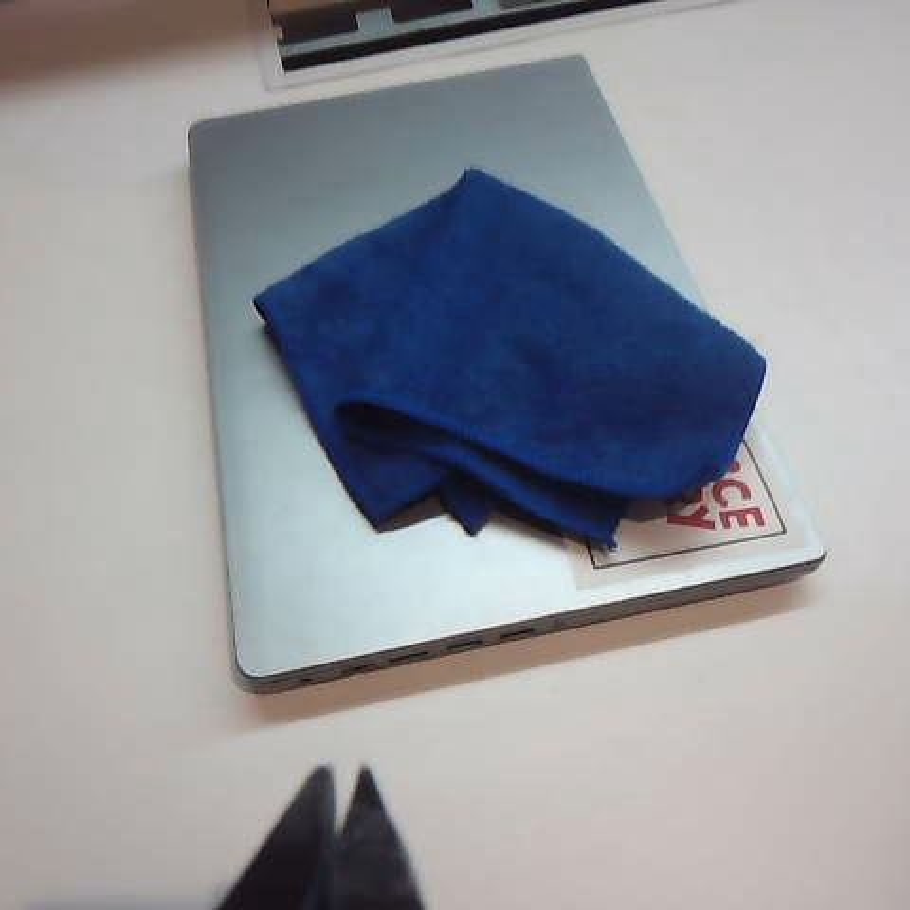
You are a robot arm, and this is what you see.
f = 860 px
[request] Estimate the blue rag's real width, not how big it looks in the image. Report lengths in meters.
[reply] 0.160 m.
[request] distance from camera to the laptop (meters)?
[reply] 0.348 m.
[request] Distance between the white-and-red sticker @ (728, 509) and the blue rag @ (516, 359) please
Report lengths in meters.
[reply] 0.102 m.
